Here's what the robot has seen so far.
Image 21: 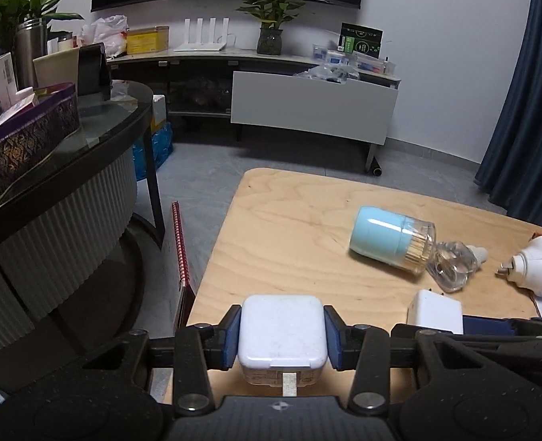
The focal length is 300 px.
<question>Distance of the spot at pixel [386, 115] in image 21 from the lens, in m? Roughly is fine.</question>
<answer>0.95 m</answer>
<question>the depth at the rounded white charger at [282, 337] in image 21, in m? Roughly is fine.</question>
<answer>0.11 m</answer>
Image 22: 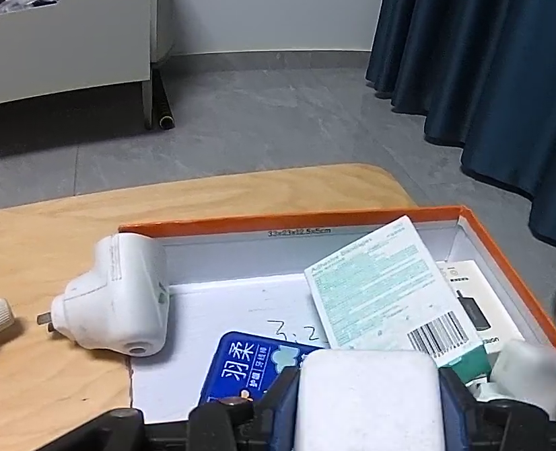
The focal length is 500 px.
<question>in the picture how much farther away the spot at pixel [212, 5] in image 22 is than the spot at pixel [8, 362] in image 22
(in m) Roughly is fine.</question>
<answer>1.18 m</answer>
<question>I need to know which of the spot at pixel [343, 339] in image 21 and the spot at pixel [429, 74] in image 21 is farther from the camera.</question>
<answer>The spot at pixel [429, 74] in image 21</answer>
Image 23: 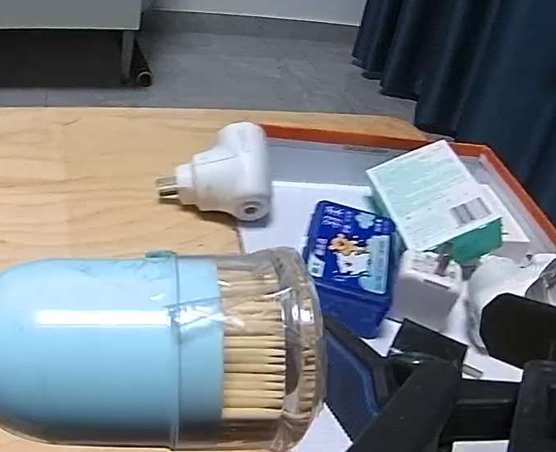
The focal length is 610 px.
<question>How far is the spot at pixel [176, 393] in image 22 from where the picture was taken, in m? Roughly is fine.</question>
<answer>0.24 m</answer>
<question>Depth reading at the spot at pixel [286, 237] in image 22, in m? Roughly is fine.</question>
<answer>0.28 m</answer>
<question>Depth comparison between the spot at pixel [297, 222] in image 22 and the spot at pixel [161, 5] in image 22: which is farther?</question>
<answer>The spot at pixel [161, 5] in image 22</answer>
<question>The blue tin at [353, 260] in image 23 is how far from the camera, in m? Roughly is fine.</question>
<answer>0.34 m</answer>
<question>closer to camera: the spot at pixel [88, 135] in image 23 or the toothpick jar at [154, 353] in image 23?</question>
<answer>The toothpick jar at [154, 353] in image 23</answer>
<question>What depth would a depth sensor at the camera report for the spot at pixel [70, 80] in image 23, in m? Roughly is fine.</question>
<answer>1.31 m</answer>
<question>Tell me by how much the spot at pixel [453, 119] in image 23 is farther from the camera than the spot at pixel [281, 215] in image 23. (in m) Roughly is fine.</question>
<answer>1.05 m</answer>
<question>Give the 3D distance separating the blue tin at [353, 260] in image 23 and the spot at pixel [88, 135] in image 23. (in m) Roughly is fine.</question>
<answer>0.24 m</answer>
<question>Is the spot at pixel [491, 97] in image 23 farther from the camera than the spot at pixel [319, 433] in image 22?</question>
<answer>Yes</answer>
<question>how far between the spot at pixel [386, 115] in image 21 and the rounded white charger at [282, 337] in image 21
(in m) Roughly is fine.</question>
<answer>1.03 m</answer>
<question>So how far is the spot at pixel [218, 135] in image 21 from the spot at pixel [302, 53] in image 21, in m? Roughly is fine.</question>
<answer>0.56 m</answer>
